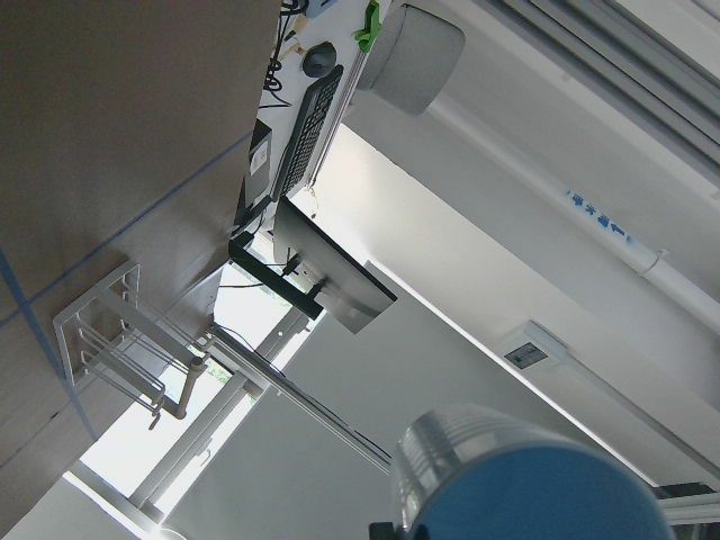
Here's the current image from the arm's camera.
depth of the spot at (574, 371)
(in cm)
263.2
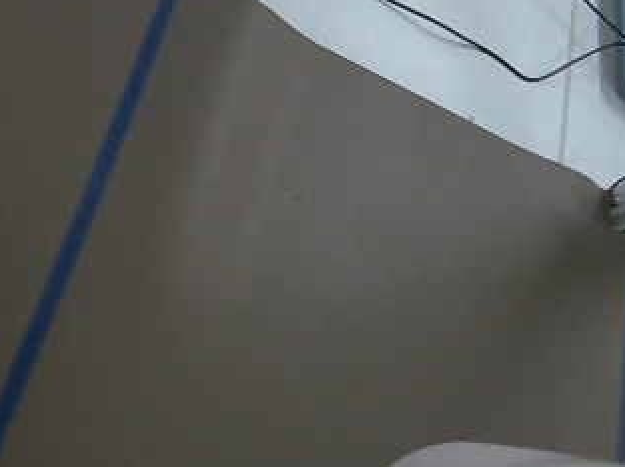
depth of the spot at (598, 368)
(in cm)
65.1
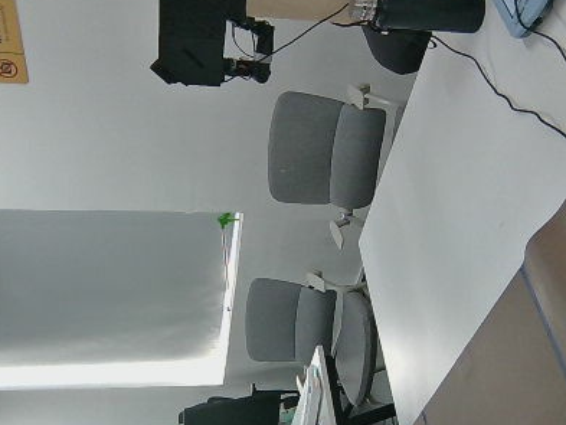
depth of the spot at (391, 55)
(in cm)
152.5
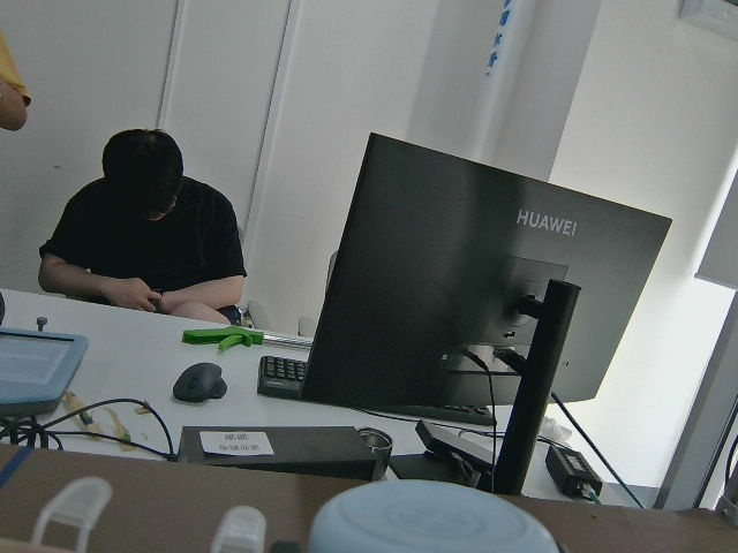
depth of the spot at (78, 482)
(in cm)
45.0
